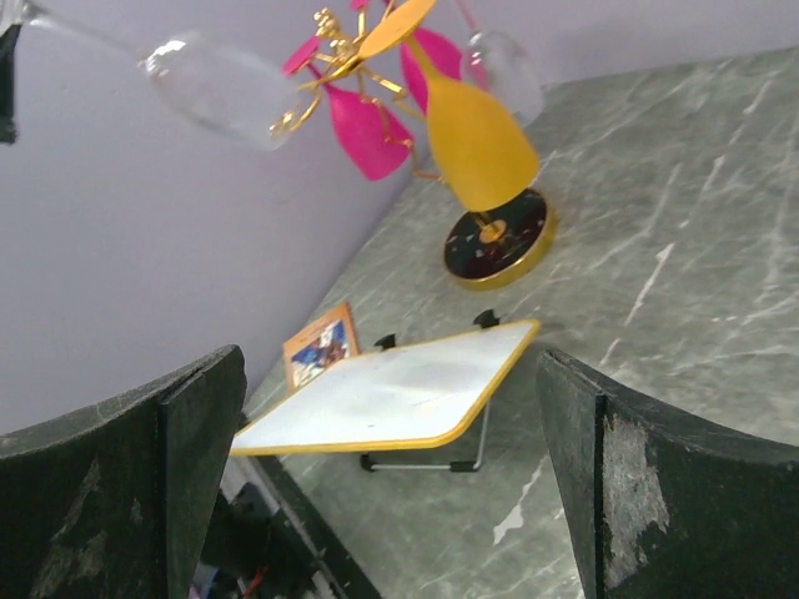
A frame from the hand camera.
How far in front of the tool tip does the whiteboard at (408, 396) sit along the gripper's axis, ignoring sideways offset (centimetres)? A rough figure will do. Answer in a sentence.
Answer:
The forward offset of the whiteboard at (408, 396) from the gripper's fingertips along the gripper's axis is 12 cm.
